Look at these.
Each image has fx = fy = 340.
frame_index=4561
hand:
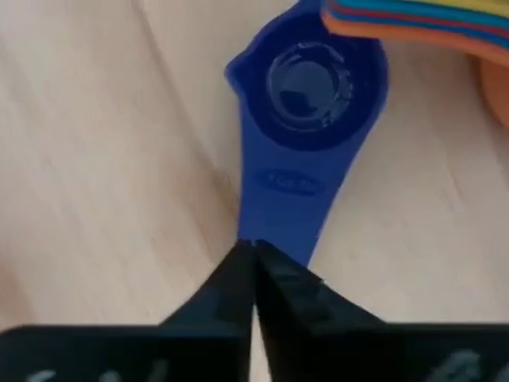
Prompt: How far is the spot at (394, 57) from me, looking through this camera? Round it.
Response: Looking through the camera, the spot at (394, 57) is about 14 centimeters away.

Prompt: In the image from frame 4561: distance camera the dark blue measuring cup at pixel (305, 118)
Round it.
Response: The z-distance from the camera to the dark blue measuring cup at pixel (305, 118) is 13 centimeters.

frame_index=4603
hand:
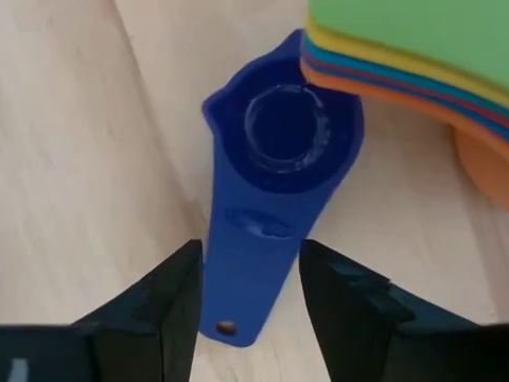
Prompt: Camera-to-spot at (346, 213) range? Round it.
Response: From the lens, the spot at (346, 213) is about 15 centimeters away.

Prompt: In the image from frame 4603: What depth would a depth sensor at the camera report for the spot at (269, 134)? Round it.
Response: The spot at (269, 134) sits 13 centimeters from the camera.

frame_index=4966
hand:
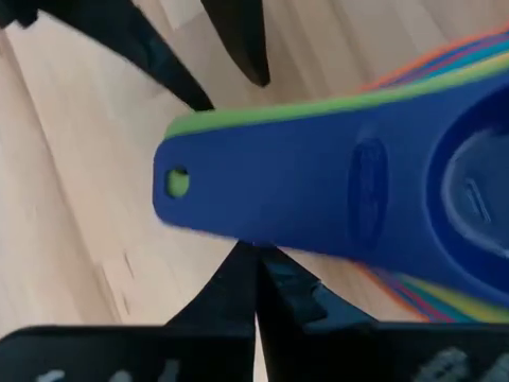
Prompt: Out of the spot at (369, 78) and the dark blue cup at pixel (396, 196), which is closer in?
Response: When the spot at (369, 78) and the dark blue cup at pixel (396, 196) are compared by distance to the camera, the closer is the dark blue cup at pixel (396, 196).

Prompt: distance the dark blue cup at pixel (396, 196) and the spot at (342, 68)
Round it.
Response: From the dark blue cup at pixel (396, 196) to the spot at (342, 68) it is 9 centimeters.

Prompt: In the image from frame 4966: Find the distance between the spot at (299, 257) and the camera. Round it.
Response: The camera sees the spot at (299, 257) at a depth of 16 centimeters.

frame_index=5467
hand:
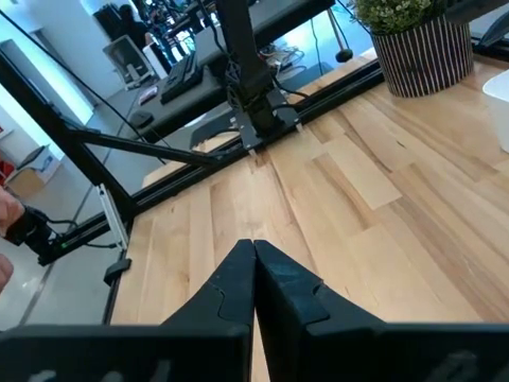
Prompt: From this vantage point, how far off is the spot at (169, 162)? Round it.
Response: In this image, the depth of the spot at (169, 162) is roughly 89 centimeters.

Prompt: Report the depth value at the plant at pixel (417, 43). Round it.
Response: The z-distance from the camera to the plant at pixel (417, 43) is 54 centimeters.

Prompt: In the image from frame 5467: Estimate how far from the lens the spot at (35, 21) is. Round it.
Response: The spot at (35, 21) has a depth from the camera of 437 centimeters.

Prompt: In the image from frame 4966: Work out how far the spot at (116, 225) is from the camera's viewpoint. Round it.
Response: The scene depth at the spot at (116, 225) is 18 centimeters.

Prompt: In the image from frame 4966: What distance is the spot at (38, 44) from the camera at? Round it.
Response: From the lens, the spot at (38, 44) is about 18 centimeters away.

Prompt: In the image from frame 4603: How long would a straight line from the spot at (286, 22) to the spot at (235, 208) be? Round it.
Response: A straight line from the spot at (286, 22) to the spot at (235, 208) would be 8 centimeters long.

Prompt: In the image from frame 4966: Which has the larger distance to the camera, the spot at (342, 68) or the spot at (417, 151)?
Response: Between the spot at (342, 68) and the spot at (417, 151), the greater distance from the camera belongs to the spot at (342, 68).

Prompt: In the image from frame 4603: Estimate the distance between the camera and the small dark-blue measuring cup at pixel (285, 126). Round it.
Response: The z-distance from the camera to the small dark-blue measuring cup at pixel (285, 126) is 13 centimeters.

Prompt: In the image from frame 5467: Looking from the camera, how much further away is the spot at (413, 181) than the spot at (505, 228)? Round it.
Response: From the viewpoint, the spot at (413, 181) is farther than the spot at (505, 228) by approximately 10 centimeters.

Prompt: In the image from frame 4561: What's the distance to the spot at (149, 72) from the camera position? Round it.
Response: Along the camera's viewing axis, the spot at (149, 72) is 15 centimeters out.

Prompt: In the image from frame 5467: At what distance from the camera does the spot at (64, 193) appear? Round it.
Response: The distance between the camera and the spot at (64, 193) comes out to 367 centimeters.

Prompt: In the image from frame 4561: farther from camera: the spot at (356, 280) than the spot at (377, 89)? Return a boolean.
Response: True

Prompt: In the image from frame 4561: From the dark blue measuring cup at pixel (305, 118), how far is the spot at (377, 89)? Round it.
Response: The straight-line distance between the dark blue measuring cup at pixel (305, 118) and the spot at (377, 89) is 3 centimeters.

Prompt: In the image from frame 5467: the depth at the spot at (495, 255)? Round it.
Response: The spot at (495, 255) is at a depth of 34 centimeters.

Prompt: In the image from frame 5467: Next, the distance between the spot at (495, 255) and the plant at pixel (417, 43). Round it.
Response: The vector from the spot at (495, 255) to the plant at pixel (417, 43) has a length of 34 centimeters.

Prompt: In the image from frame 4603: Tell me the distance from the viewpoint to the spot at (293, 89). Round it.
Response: In camera coordinates, the spot at (293, 89) has a depth of 13 centimeters.

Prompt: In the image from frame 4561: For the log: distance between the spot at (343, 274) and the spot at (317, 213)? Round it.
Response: A straight line from the spot at (343, 274) to the spot at (317, 213) would be 4 centimeters long.

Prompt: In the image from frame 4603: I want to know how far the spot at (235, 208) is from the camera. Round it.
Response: The camera is separated from the spot at (235, 208) by 13 centimeters.

